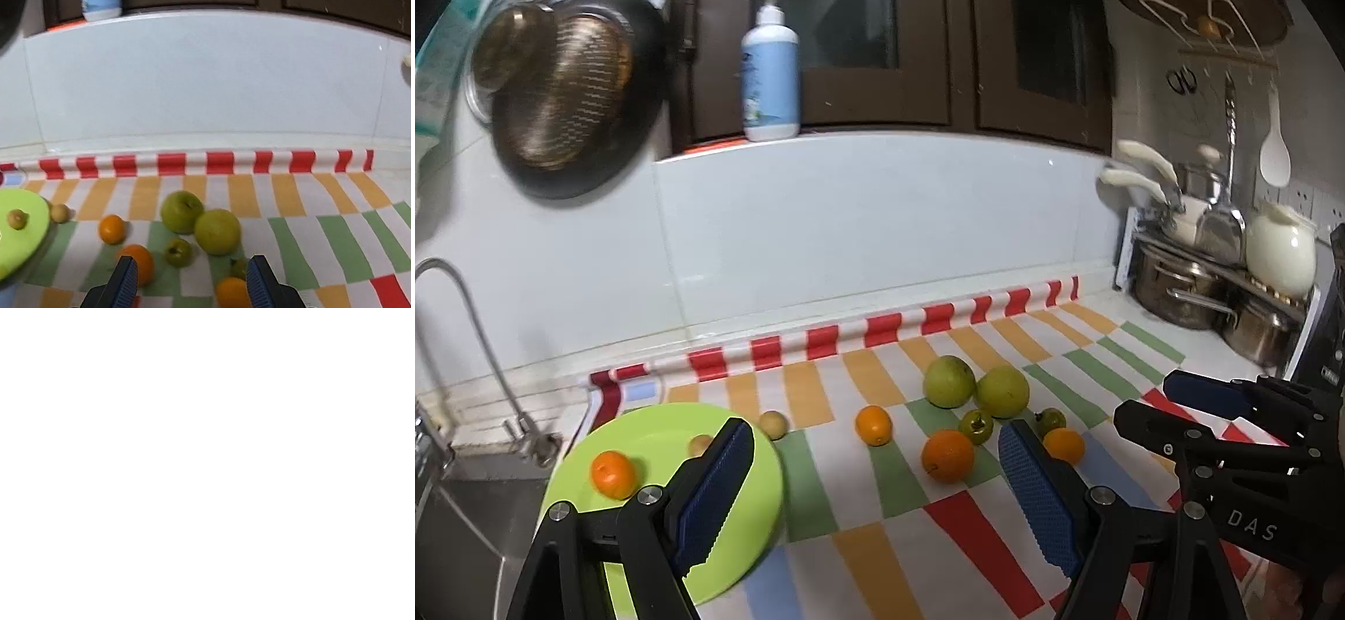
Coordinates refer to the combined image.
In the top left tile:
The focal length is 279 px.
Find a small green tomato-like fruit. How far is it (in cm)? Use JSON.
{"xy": [178, 252], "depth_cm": 27.5}
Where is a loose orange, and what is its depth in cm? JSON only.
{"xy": [112, 227], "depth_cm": 30.8}
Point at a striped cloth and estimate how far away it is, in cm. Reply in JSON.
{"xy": [345, 238], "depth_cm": 30.6}
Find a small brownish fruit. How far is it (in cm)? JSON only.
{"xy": [16, 218], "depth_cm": 32.1}
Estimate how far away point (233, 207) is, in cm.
37.2
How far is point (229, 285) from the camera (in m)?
0.233
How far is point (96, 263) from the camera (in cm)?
29.1
